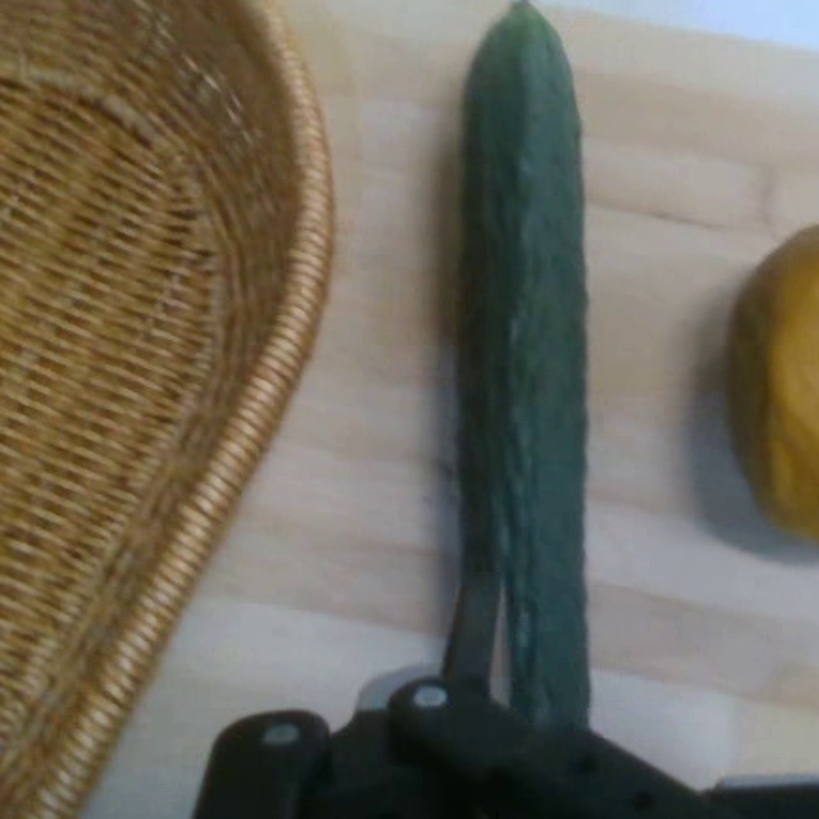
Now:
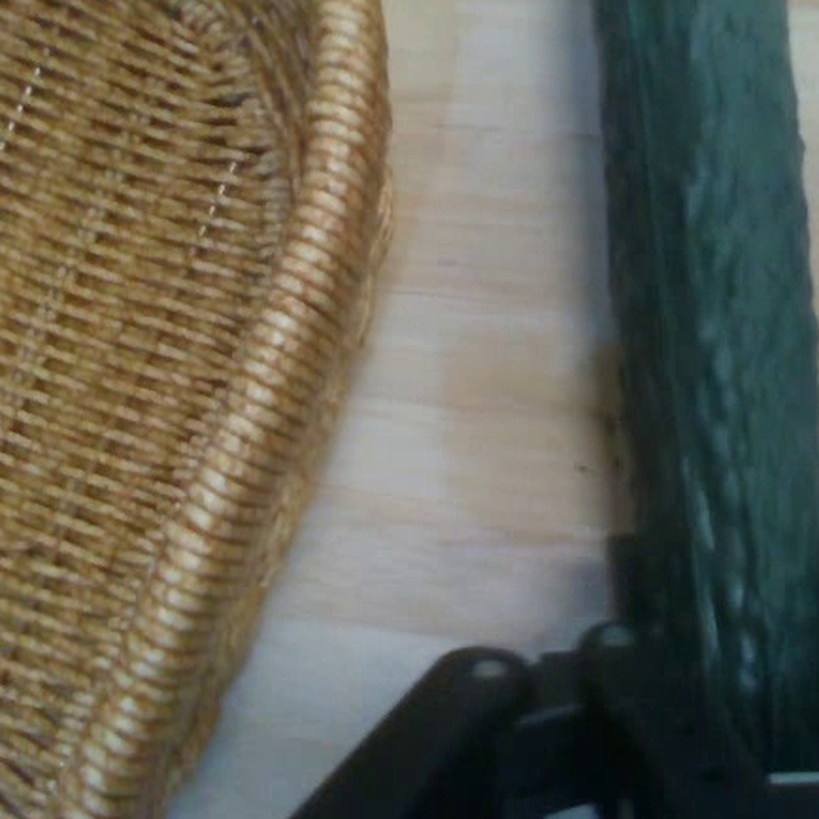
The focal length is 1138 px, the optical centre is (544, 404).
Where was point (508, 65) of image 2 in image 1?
[394, 215]
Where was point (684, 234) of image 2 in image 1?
[508, 353]
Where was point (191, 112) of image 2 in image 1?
[155, 218]
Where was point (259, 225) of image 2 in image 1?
[203, 307]
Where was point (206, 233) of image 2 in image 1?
[162, 308]
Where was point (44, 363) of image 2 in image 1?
[26, 393]
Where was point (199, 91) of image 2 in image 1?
[162, 204]
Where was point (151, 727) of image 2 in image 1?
[156, 640]
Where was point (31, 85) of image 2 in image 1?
[25, 181]
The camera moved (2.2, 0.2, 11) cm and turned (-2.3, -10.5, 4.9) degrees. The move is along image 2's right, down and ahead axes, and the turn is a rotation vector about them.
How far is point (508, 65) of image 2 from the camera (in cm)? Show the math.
In image 1: (394, 215)
Lens distortion: small
With the camera's turn undone = (394, 215) rotated by (2.3, 10.5, -4.9) degrees = (585, 174)
Disparity in y = 174 - 65 = 109 px
Pixels from centre = 174 - 404 = -230 px
Depth = (focal length * move down - pixels from centre * move ahead) / disparity = (1138 * 0.2 - (-230) * 11) / 109 = (227.6 - (-2530)) / 109 = 2757.6 / 109 = 25.3 cm
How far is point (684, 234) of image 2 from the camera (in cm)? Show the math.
In image 1: (508, 353)
Lens distortion: small
With the camera's turn undone = (508, 353) rotated by (2.3, 10.5, -4.9) degrees = (712, 301)
Disparity in y = 301 - 234 = 67 px
Pixels from centre = 301 - 404 = -103 px
Depth = (focal length * move down - pixels from centre * move ahead) / disparity = (1138 * 0.2 - (-103) * 11) / 67 = (227.6 - (-1133)) / 67 = 1360.6 / 67 = 20.3 cm
